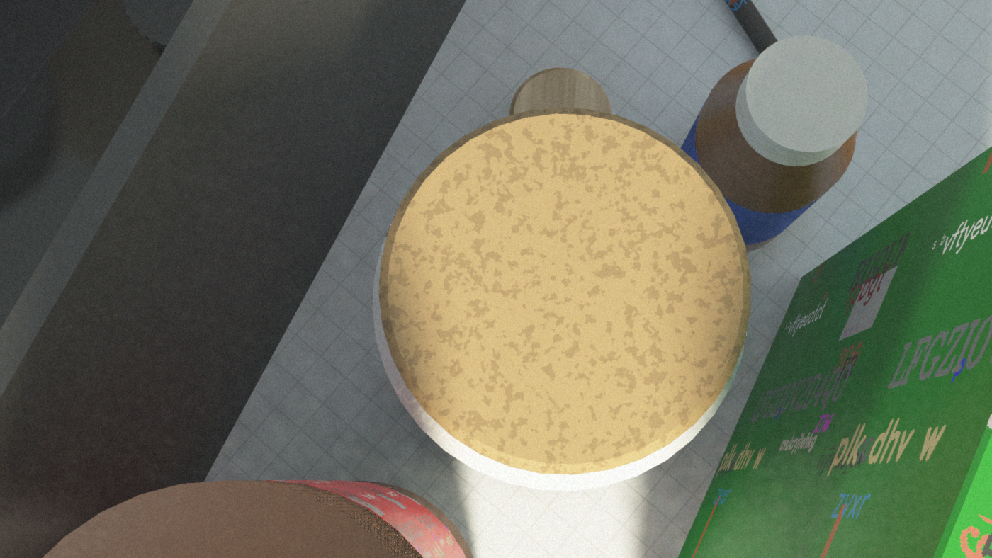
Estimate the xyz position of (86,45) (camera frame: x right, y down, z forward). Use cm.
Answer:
(-13.4, -7.6, 38.1)

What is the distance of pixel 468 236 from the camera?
236 millimetres

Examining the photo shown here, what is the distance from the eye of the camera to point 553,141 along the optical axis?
0.240 m

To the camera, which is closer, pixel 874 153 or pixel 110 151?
pixel 110 151

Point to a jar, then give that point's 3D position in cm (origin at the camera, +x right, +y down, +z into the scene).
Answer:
(562,299), at (1.3, 0.4, 23.4)

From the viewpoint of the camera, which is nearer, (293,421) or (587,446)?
(587,446)

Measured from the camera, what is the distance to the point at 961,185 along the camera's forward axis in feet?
0.782

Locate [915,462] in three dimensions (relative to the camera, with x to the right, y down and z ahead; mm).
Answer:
(68, 30, 188)

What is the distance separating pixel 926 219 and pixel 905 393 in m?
0.058

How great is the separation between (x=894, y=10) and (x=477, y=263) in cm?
22.7

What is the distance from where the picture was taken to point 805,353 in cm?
31.4

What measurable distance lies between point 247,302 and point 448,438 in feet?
0.317

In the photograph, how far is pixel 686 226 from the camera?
0.236 metres

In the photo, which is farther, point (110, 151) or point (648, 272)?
point (648, 272)

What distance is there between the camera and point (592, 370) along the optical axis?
9.11 inches

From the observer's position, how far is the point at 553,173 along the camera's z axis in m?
0.238

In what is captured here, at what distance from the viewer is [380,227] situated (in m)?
0.381

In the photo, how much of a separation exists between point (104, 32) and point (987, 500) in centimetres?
31.5
